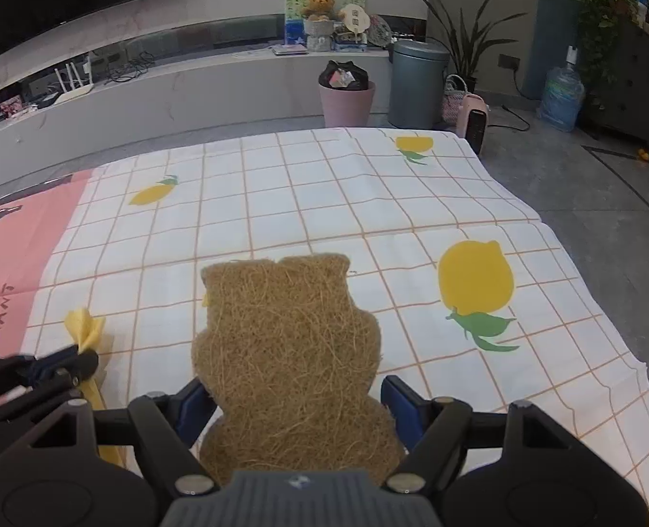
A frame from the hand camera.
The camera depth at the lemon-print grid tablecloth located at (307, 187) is 37.0 cm.
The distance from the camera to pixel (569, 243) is 97.9 cm.
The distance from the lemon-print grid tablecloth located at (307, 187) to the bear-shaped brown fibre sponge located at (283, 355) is 27.7 cm.
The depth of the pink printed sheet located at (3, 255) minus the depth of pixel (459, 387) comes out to 8.7 cm.
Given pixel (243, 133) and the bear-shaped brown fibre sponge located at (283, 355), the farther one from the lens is pixel (243, 133).
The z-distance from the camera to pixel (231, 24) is 140.7 cm.
